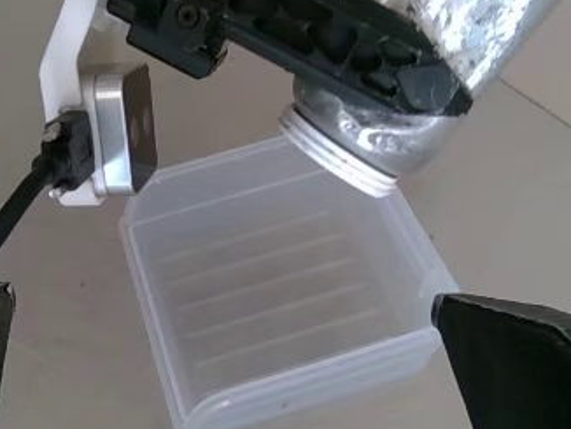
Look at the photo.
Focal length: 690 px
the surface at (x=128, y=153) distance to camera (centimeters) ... 20
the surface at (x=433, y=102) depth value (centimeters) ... 21
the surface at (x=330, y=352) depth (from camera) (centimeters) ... 28
